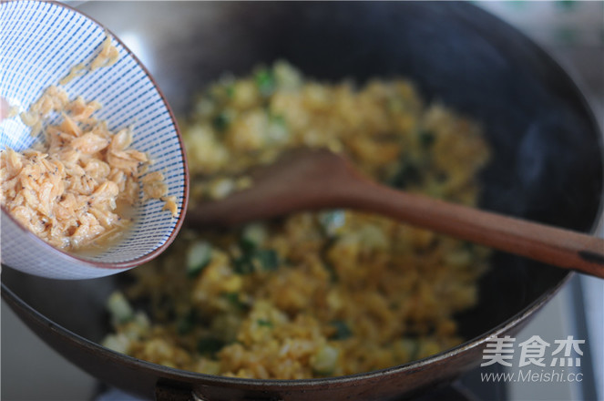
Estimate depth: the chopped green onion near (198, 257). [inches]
14.3 in
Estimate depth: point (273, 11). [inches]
16.1 in
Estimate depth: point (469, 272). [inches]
14.7 in
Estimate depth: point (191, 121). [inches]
16.2 in
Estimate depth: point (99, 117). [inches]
11.8 in
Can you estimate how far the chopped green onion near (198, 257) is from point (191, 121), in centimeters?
7.7 cm
